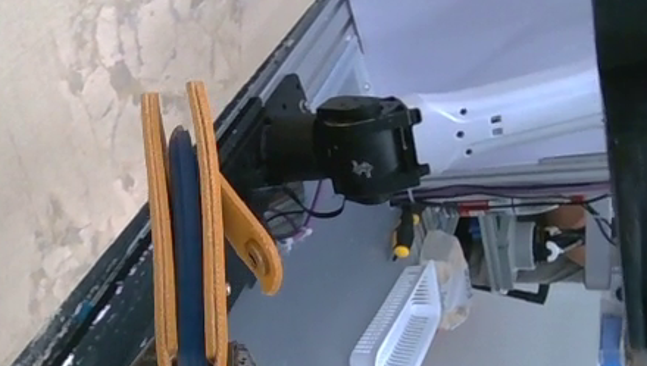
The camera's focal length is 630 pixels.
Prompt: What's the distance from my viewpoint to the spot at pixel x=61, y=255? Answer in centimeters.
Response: 38.9 cm

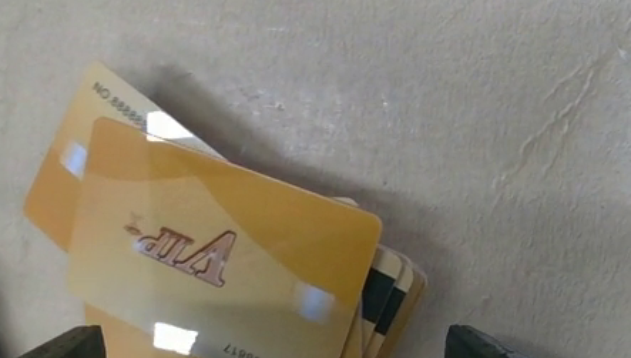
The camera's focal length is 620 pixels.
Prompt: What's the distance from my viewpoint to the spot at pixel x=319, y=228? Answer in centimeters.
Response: 15.0 cm

